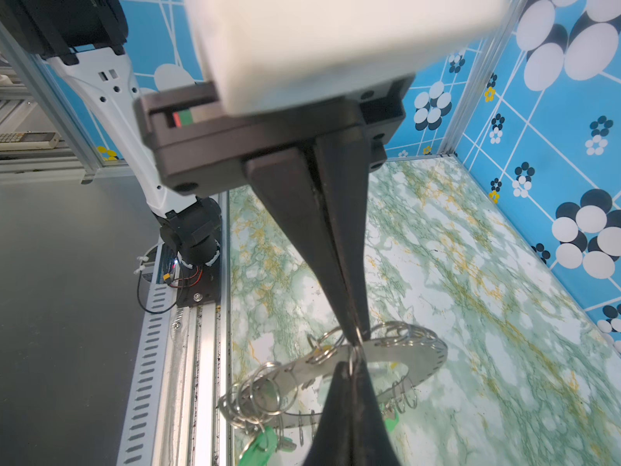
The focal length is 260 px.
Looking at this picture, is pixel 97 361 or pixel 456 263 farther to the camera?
pixel 456 263

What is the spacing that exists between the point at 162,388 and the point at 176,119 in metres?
0.448

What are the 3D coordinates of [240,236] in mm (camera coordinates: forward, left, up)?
(594, 146, -6)

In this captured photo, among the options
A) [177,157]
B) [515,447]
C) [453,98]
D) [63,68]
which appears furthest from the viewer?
[453,98]

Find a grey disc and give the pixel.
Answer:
[413,357]

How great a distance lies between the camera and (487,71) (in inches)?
26.38

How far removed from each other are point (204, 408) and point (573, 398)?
1.967ft

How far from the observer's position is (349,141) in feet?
0.310

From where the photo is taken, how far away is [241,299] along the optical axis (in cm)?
50.8

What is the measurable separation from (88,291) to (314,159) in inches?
22.73

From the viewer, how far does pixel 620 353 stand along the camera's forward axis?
0.452 metres

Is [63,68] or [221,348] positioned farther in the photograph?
[221,348]

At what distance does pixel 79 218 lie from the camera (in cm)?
61.3

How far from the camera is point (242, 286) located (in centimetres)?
52.5

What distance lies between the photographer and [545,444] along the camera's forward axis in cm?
36.1

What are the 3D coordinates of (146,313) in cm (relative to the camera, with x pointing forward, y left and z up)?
(49.1, 27.3, -12.8)

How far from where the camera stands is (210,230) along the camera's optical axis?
1.545 feet

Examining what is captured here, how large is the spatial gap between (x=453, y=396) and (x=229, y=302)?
1.354 feet
